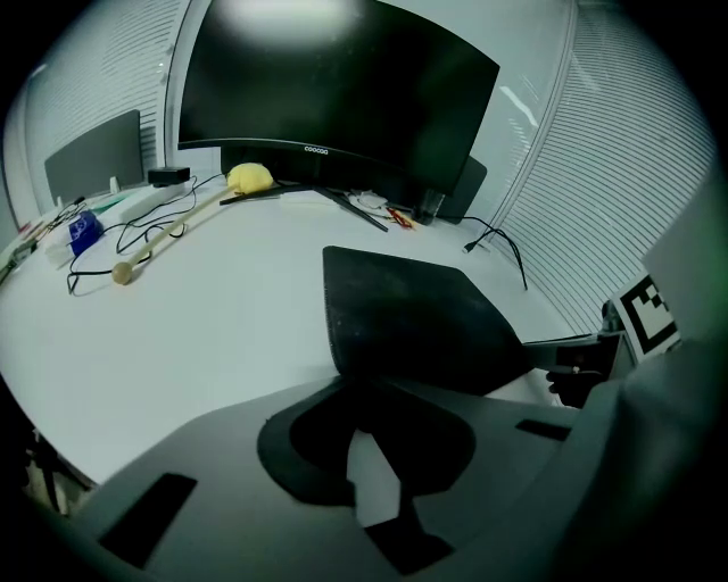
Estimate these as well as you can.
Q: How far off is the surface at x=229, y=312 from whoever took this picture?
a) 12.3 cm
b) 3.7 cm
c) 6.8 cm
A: a
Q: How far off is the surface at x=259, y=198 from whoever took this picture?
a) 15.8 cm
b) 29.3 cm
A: b
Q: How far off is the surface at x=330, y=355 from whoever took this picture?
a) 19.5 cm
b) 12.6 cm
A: b
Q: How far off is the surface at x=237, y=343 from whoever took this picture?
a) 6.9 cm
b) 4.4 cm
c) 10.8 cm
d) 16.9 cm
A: c
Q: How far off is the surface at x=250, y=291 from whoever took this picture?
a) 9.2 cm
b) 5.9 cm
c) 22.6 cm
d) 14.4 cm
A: d
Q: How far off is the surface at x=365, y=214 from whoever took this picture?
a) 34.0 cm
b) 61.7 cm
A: a
